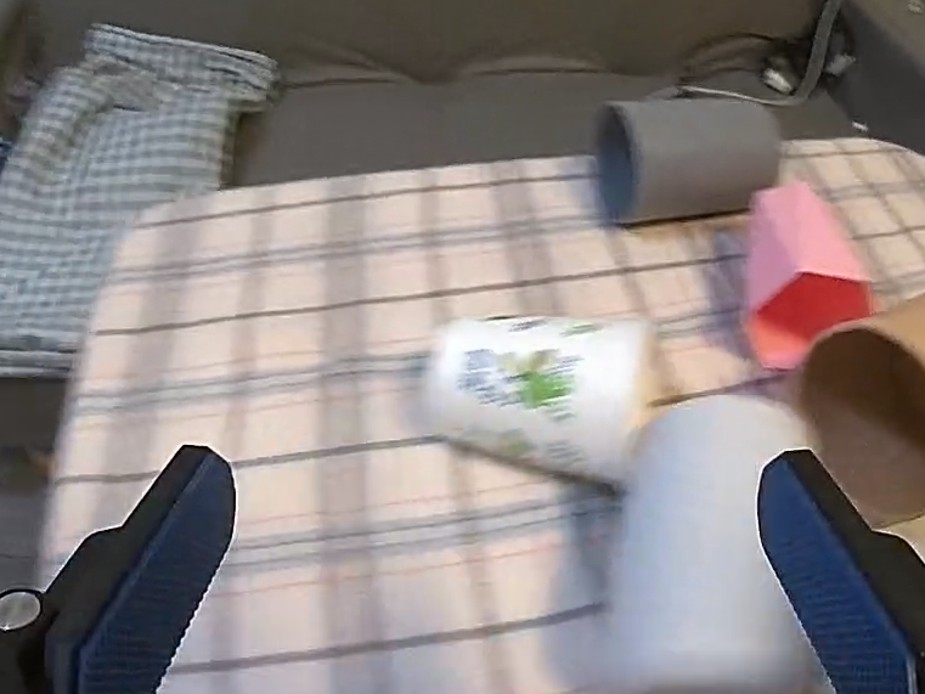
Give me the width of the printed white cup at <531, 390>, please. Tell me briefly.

Best guess: 5.7 cm.

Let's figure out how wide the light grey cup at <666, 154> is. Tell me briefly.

I'd put it at 6.8 cm.

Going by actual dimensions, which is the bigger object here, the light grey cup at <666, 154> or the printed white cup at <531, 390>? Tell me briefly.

Larger one: the light grey cup.

